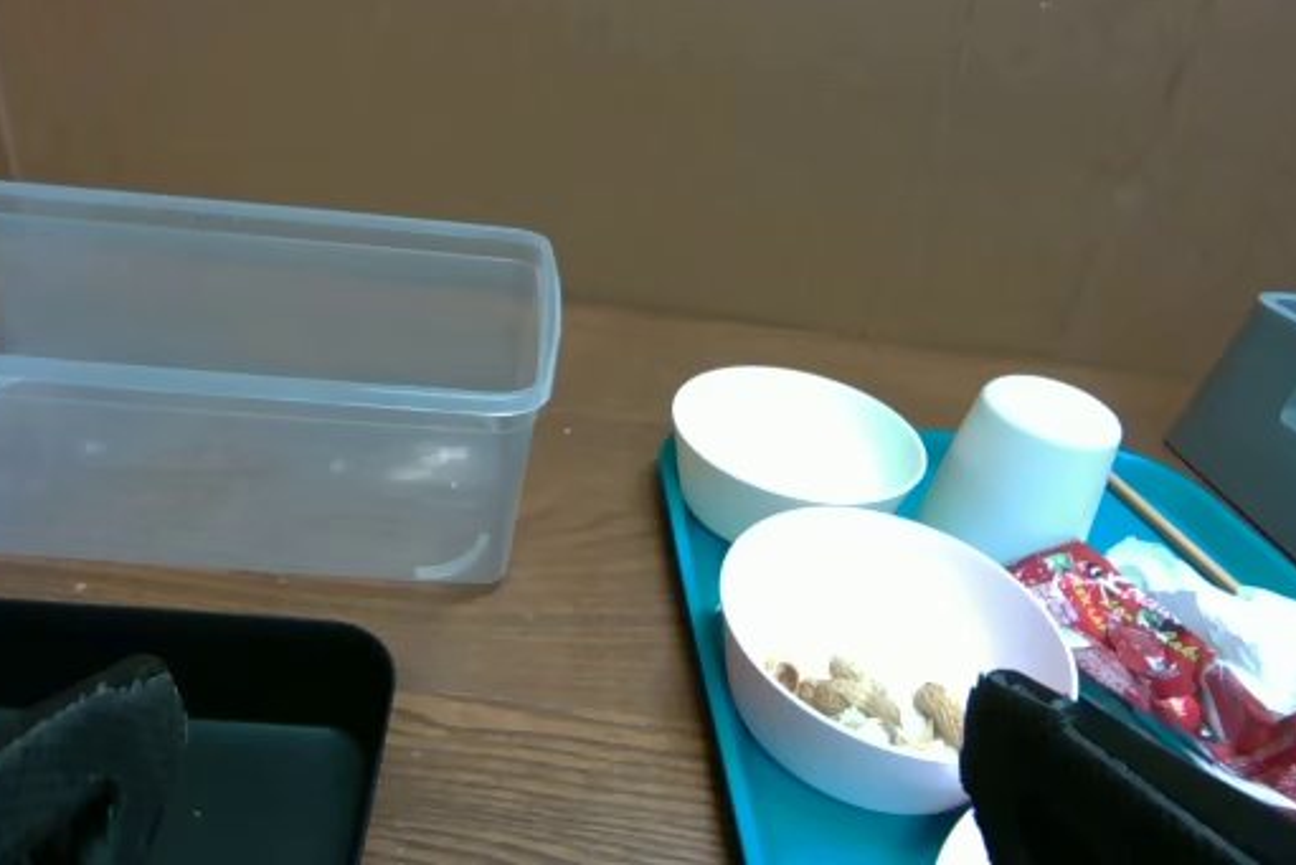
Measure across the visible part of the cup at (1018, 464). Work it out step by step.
Real size ≈ 6.5 cm
Endpoints: (957, 434), (1098, 504)
Size in the image = √((1098 - 957)² + (504 - 434)²) = 157 px
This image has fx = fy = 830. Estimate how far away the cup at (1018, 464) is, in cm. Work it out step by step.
Depth = focal length · real size / size in the image = 830 · 6.5 / 157 = 34.4 cm
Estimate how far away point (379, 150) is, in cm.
57.9
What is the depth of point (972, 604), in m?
0.316
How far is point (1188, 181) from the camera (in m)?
0.552
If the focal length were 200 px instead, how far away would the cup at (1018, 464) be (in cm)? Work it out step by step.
Depth = focal length · real size / size in the image = 200 · 6.5 / 157 = 8.3 cm
